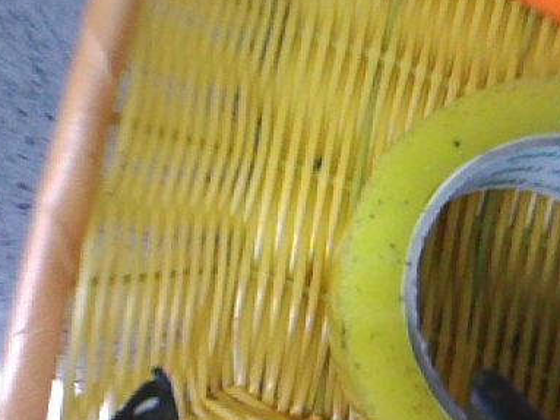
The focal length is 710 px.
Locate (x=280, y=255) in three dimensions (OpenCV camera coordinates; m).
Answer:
(0.000, 0.015, 0.230)

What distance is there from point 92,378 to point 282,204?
0.260 feet

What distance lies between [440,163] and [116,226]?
0.086 meters

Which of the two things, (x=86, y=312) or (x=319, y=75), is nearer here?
(x=86, y=312)

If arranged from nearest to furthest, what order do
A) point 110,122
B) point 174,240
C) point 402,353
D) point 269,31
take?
point 402,353 < point 110,122 < point 174,240 < point 269,31

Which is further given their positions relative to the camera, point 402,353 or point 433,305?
point 433,305

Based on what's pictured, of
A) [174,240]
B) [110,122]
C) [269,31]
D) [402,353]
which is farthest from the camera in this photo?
[269,31]

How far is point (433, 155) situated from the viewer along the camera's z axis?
0.575 ft

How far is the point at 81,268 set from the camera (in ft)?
0.609

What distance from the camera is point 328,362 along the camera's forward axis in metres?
0.226

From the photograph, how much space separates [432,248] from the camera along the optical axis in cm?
22.7

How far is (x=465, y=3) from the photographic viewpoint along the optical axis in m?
0.238

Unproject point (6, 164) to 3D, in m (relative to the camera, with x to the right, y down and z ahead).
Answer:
(-0.093, -0.015, 0.250)

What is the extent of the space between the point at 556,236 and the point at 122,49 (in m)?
0.143

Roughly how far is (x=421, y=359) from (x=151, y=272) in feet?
0.263

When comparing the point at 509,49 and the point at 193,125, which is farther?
the point at 509,49

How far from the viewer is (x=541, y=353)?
0.221 metres

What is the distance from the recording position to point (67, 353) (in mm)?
184

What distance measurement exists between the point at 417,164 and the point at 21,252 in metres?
0.142

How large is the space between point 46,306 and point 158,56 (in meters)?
0.073

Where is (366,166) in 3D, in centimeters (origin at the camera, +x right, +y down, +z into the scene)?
(2.8, -1.4, 23.3)

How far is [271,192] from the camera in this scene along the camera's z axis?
0.755 ft

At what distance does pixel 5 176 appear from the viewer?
0.250m
